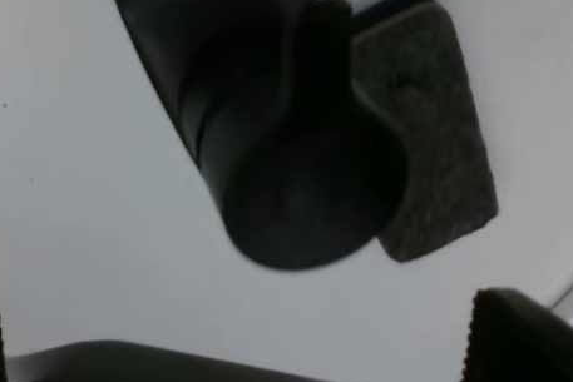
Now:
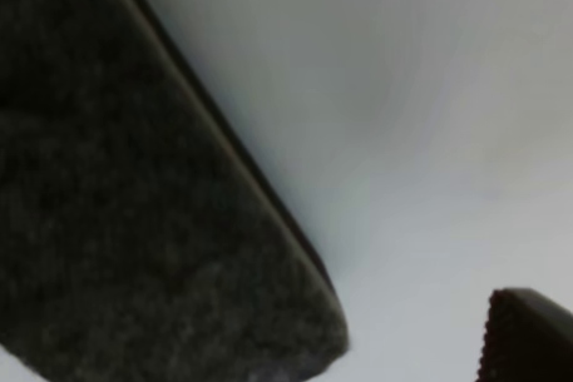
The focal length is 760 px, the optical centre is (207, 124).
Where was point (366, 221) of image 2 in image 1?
[498, 146]
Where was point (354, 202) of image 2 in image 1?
[494, 136]
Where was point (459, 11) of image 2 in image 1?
[554, 47]
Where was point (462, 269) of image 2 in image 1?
[536, 176]
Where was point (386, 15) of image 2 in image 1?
[526, 47]
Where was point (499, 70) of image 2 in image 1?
[567, 74]
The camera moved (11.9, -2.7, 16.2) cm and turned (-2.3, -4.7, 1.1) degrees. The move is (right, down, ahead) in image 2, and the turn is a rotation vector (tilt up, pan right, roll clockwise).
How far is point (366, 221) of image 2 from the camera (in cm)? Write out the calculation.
Match in image 1: (498, 146)
Lens distortion: small
With the camera's turn undone = (498, 146) rotated by (2.3, 4.7, -1.1) degrees = (572, 109)
Shift in x = 572 - 366 = 206 px
Pixels from centre = 572 - 207 = 365 px
Depth = (focal length * move right - pixels from centre * move ahead) / shift = (760 * 11.9 - 365 * 16.2) / 206 = (9044 - 5913) / 206 = 3131 / 206 = 15.2 cm
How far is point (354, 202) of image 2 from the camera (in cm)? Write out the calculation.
Match in image 1: (494, 136)
Lens distortion: small
With the camera's turn undone = (494, 136) rotated by (2.3, 4.7, -1.1) degrees = (568, 99)
Shift in x = 568 - 354 = 214 px
Pixels from centre = 568 - 207 = 361 px
Depth = (focal length * move right - pixels from centre * move ahead) / shift = (760 * 11.9 - 361 * 16.2) / 214 = (9044 - 5848.2) / 214 = 3195.8 / 214 = 14.9 cm
